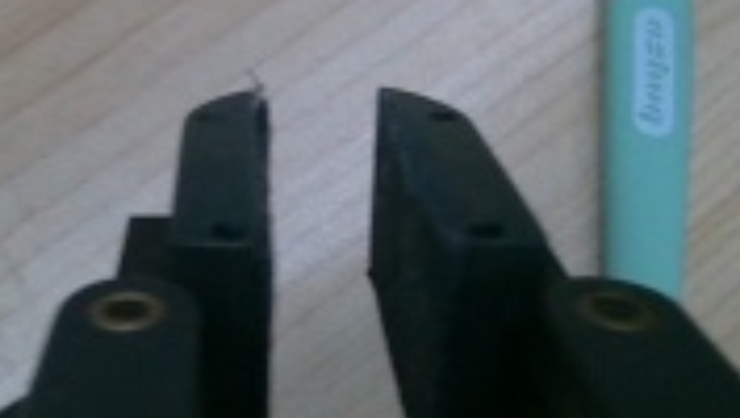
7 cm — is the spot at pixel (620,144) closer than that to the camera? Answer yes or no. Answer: No.
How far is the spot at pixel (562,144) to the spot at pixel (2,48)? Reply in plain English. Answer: Around 10.7 cm, point to point.
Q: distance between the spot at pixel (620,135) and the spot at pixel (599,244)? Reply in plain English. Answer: That's roughly 1.9 cm.
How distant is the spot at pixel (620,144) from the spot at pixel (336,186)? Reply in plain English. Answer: Roughly 5.0 cm.
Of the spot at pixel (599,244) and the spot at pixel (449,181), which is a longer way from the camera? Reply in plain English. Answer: The spot at pixel (599,244), I'd say.
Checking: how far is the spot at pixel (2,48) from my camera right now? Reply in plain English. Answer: It's roughly 16.6 cm from the lens.
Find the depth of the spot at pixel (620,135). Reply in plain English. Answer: The spot at pixel (620,135) sits about 16.6 cm away.
